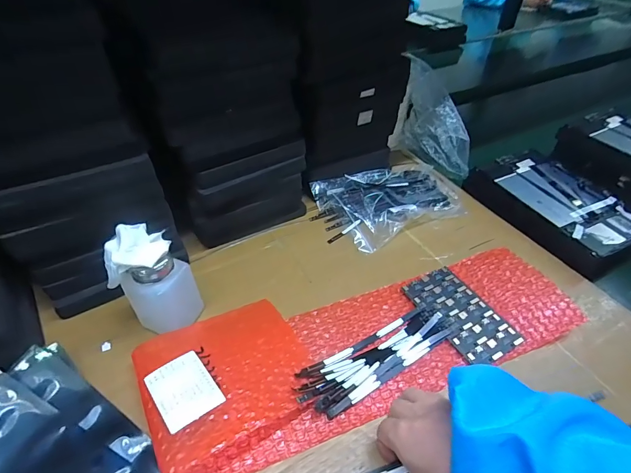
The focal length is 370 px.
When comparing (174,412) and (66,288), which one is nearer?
(174,412)

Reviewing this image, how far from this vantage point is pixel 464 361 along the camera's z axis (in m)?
0.394

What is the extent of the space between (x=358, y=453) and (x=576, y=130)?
25.79 inches

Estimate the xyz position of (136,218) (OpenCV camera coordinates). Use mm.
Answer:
(-199, -19, 425)

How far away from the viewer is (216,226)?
1.591 ft

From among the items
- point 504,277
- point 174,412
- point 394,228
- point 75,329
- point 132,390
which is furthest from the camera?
point 394,228

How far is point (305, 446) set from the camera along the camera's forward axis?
13.23 inches

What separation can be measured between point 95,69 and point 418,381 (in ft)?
1.419

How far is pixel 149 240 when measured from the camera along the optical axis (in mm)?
374

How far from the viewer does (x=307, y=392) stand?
0.357 m

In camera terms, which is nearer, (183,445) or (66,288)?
(183,445)

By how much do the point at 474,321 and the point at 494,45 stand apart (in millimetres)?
1500

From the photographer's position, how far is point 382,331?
423 millimetres

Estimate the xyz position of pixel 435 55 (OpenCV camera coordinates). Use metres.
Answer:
(0.437, -0.651, 1.356)

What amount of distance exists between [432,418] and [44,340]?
41.2cm

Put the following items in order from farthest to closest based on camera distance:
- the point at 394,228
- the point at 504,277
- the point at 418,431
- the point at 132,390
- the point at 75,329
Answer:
the point at 394,228, the point at 504,277, the point at 75,329, the point at 132,390, the point at 418,431

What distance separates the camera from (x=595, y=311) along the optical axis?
1.488 ft

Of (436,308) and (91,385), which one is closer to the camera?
(91,385)

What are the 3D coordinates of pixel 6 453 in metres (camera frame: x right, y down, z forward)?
(-0.270, 0.192, 0.327)

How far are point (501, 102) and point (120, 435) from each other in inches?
70.31

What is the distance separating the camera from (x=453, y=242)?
55.5 cm

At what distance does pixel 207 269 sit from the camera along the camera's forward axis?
0.478 metres

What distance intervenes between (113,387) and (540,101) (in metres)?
1.714
